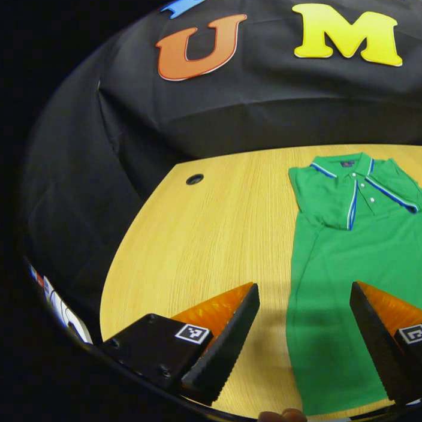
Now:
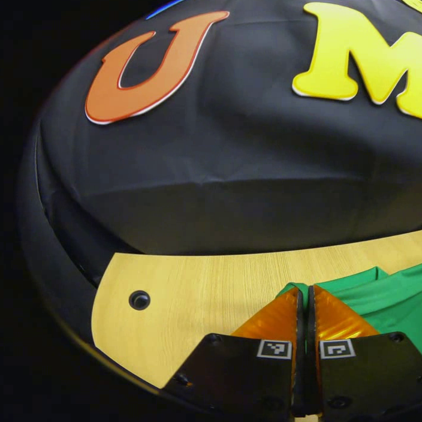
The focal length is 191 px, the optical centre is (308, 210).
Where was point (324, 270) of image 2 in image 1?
[325, 154]
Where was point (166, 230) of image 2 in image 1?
[221, 137]
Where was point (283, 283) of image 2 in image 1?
[296, 162]
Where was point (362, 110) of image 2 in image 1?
[339, 61]
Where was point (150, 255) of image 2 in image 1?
[205, 159]
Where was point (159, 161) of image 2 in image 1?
[221, 95]
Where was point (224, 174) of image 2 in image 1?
[261, 99]
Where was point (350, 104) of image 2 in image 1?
[330, 59]
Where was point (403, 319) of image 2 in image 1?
[374, 174]
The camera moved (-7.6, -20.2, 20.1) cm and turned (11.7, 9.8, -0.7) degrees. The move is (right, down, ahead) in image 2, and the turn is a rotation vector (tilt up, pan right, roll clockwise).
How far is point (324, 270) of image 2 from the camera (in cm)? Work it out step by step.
In image 1: (325, 154)
Lens distortion: too large to triangulate
Depth ~ 35.3 cm
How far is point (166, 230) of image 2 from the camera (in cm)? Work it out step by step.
In image 1: (221, 137)
Lens distortion: too large to triangulate
Depth ~ 29.8 cm
